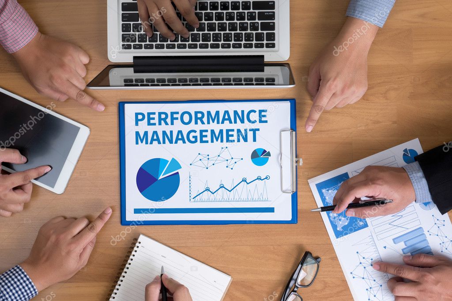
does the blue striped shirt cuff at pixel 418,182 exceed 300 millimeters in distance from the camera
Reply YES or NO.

YES

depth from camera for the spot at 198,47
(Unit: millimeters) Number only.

750

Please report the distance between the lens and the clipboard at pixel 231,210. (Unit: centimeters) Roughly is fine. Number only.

78

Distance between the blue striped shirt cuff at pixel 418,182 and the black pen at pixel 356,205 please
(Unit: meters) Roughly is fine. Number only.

0.11

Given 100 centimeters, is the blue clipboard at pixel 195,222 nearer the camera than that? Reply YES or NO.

YES

